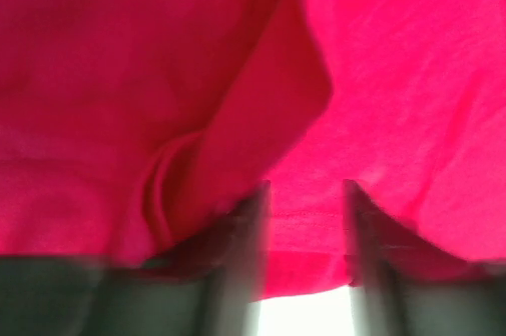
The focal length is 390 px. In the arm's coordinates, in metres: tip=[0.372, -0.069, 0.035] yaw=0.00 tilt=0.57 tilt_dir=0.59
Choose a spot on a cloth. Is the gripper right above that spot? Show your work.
Cloth: pixel (187, 49)
Going straight down, the gripper lands at: (287, 167)
Error right in the image ≈ -0.031 m
Error up in the image ≈ 0.056 m
Image right, in the arm's axes = (cos(yaw), sin(yaw)) = (cos(0.00), sin(0.00)) = (1.000, 0.000)
Image up, in the arm's axes = (-sin(yaw), cos(yaw)) = (0.000, 1.000)
Move = error right × image right + error up × image up = -0.031 × (1.000, 0.000) + 0.056 × (0.000, 1.000) = (-0.031, 0.056) m
New position = tip + move = (0.372, -0.069) + (-0.031, 0.056) = (0.341, -0.013) m
Length of the move = √((-0.031)² + 0.056²) = 0.064 m
Lined up (within 0.02 m)? 0.064 ≥ 0.02, so no
